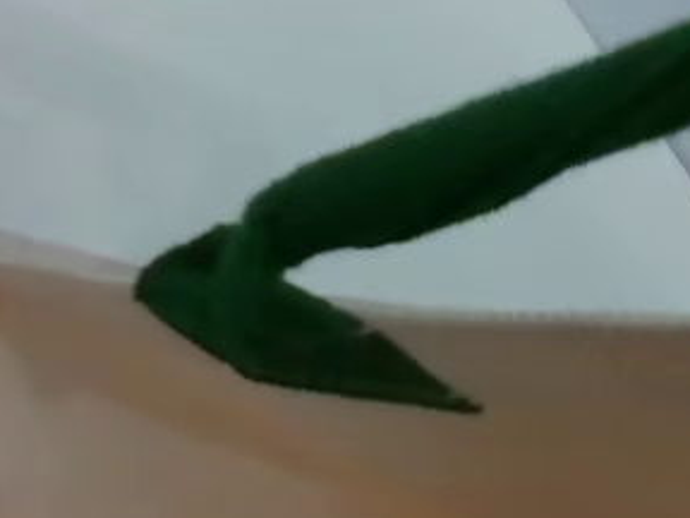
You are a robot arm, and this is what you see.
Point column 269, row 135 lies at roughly 19.2 inches from the camera.
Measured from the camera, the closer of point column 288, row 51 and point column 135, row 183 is point column 135, row 183.
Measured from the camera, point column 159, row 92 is 18.9 inches away.
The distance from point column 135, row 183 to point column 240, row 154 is 1.8 inches.
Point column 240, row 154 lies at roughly 18.7 inches from the camera.
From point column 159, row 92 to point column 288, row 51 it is 2.7 inches.
